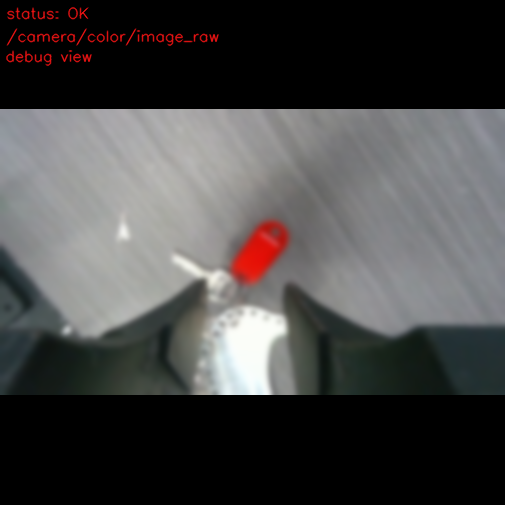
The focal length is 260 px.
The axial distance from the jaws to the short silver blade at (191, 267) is 30 millimetres.
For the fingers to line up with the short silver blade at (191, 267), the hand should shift 38 millimetres left.
